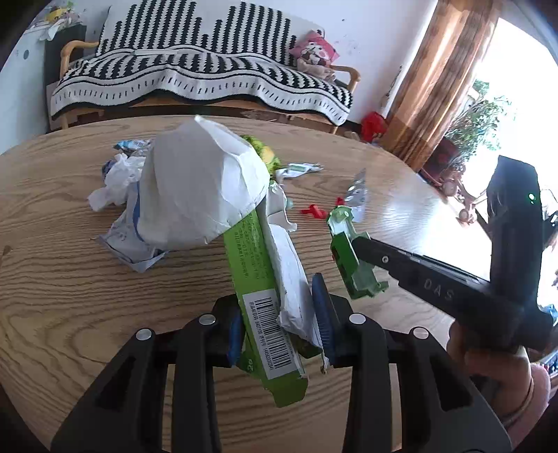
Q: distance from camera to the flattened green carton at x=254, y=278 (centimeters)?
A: Looks like 9.7 cm.
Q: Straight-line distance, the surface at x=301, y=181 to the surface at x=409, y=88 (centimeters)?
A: Around 230.1 cm, point to point.
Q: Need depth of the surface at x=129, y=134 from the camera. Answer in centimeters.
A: About 25.1 cm.
